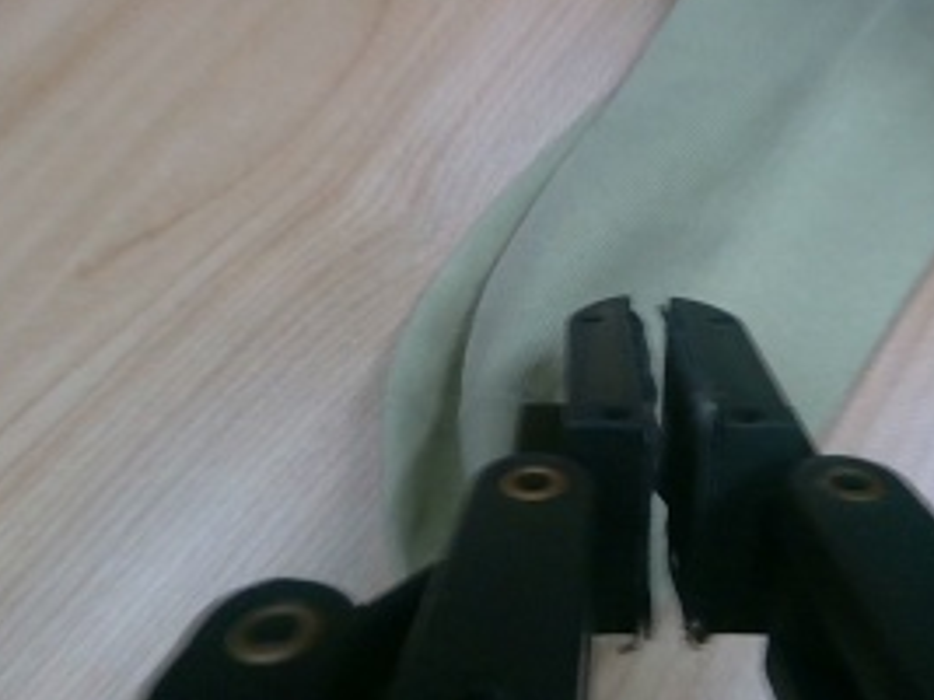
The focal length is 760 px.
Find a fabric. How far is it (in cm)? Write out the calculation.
Pixel: (869, 61)
Edge pixels: (586, 120), (861, 363)
Span in the image = sqrt((861 - 586)**2 + (363 - 120)**2) = 367 px
Actual span ~ 7.8 cm
Distance = focal length * actual span / span in the image = 760 * 7.8 / 367 = 16.2 cm
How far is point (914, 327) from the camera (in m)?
0.15
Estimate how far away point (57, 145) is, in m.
0.17
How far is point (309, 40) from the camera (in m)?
0.18
